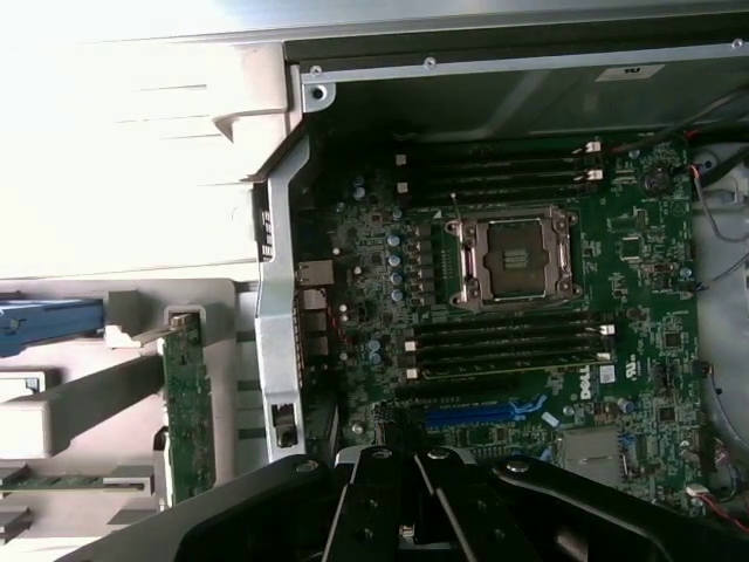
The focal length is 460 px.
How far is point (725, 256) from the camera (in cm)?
36.3
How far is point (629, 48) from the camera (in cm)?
20.8
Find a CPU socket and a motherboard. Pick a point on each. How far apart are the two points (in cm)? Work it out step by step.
CPU socket: pixel (516, 268), depth ≈ 34.9 cm
Motherboard: pixel (495, 292), depth ≈ 34.9 cm
Gap across the image ≈ 2.4 cm
Depth gap = 34.9 - 34.9 = 0.0 cm
Total distance = sqrt(gap across the image^2 + depth gap^2) = sqrt(2.4^2 + 0.0^2) = 2.4 cm
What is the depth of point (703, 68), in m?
0.241
